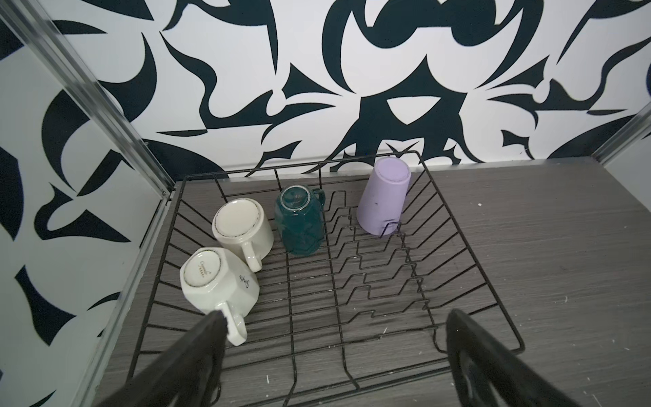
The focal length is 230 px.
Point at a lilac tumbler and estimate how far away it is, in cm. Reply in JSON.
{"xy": [385, 197], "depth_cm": 38.7}
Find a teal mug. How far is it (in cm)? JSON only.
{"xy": [300, 221], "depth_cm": 34.7}
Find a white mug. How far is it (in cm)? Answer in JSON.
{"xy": [214, 282], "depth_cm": 27.2}
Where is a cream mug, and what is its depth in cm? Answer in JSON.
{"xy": [243, 225], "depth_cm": 35.3}
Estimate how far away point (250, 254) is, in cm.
34.8
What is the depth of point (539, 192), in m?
0.562
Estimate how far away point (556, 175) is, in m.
0.598
